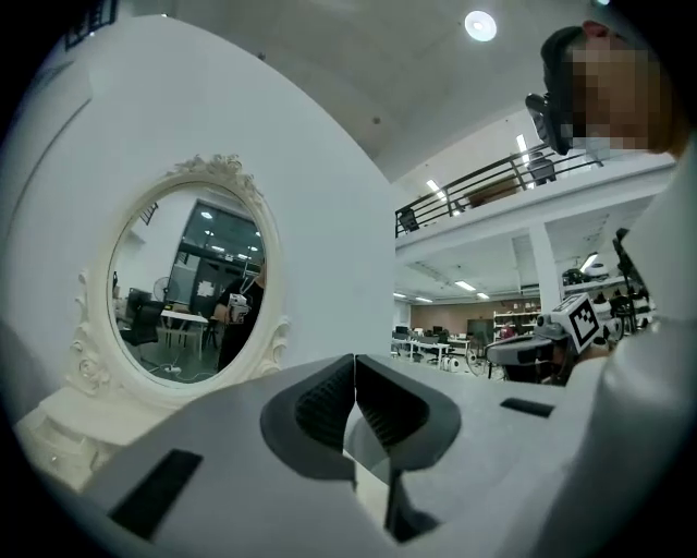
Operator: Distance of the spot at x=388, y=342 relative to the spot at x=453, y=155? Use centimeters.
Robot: 456.3 cm or so.
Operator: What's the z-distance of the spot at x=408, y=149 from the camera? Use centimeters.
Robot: It's roughly 337.1 cm from the lens.
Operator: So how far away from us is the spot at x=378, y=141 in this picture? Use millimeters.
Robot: I'd estimate 3632 mm.
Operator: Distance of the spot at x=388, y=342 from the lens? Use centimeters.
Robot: That's 75.1 cm.
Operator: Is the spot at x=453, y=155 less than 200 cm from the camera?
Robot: No
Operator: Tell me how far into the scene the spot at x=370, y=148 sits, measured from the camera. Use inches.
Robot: 153.7 in or so.
